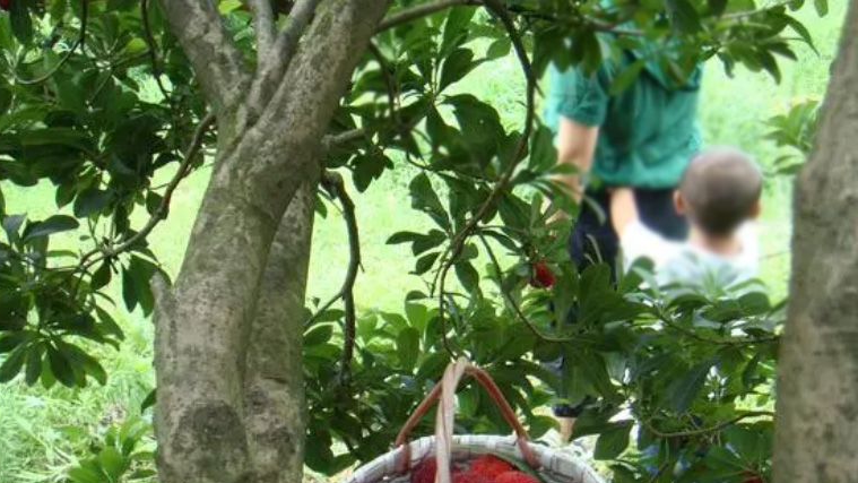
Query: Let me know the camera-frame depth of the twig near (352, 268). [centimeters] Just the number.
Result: 123.3
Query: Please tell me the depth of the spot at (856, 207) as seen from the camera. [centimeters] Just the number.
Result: 74.2
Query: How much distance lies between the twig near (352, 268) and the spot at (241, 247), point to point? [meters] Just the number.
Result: 0.297
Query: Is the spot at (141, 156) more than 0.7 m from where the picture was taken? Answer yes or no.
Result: Yes
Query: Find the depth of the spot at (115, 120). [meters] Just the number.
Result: 1.239
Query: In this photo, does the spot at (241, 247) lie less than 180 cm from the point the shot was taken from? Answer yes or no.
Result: Yes
